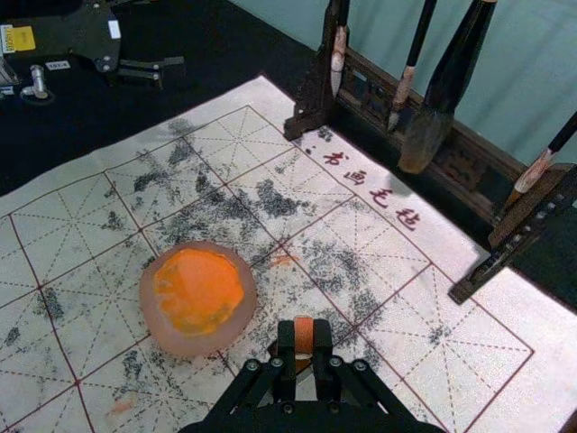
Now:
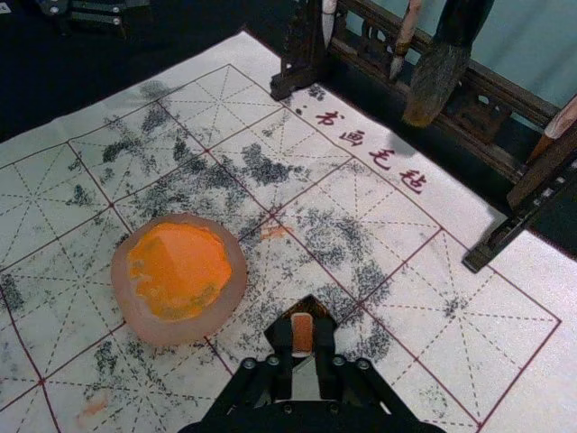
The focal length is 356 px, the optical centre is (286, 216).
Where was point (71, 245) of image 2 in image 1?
[105, 265]
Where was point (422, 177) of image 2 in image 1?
[416, 215]
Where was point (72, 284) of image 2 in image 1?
[105, 299]
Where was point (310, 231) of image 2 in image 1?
[314, 261]
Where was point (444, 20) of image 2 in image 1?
[430, 90]
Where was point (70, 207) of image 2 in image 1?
[105, 230]
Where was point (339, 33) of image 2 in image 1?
[346, 83]
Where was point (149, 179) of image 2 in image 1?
[173, 208]
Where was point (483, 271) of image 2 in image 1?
[467, 303]
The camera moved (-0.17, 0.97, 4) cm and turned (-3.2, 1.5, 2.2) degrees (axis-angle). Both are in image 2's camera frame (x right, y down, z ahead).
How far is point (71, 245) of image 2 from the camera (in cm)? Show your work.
Same point in image 1: (105, 265)
Lens distortion: small
With the camera's turn undone = (105, 265) rotated by (3.2, -1.5, -2.2) degrees = (96, 253)
Parallax in x = 96 − 71 = 25 px
Pixels from centre = 96 − 286 = -190 px
Depth = (focal length × move right − pixels from centre × move ahead) / parallax = (356 × (-0.17) − (-190) × 4) / 25 = (-60.52 − (-760)) / 25 = 699.48 / 25 = 28.0 cm
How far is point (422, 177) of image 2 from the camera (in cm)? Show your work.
Same point in image 1: (416, 215)
Lens distortion: small
With the camera's turn undone = (416, 215) rotated by (3.2, -1.5, -2.2) degrees = (405, 190)
Parallax in x = 405 − 422 = -17 px
Pixels from centre = 405 − 286 = 119 px
Depth = (focal length × move right − pixels from centre × move ahead) / parallax = (356 × (-0.17) − 119 × 4) / (-17) = (-60.52 − 476) / (-17) = -536.52 / (-17) = 31.6 cm
